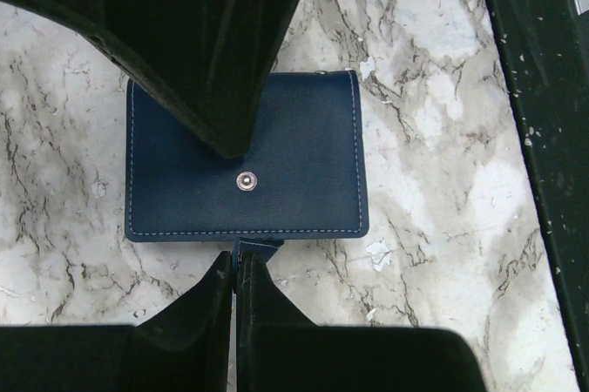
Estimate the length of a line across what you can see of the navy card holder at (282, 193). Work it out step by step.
Physical span: about 10.2 cm
Opposite edges: (126, 160), (362, 153)
Apparent span = sqrt((362 - 126)^2 + (160 - 153)^2) = 236 px
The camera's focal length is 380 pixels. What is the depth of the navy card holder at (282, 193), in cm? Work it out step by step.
Distance = focal length * physical span / apparent span = 380 * 10.2 / 236 = 16.4 cm
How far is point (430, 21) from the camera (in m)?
0.197
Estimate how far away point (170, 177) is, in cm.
16.1
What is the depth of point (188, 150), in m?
0.162
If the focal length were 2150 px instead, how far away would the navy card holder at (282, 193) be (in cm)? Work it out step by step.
Distance = focal length * physical span / apparent span = 2150 * 10.2 / 236 = 92.9 cm
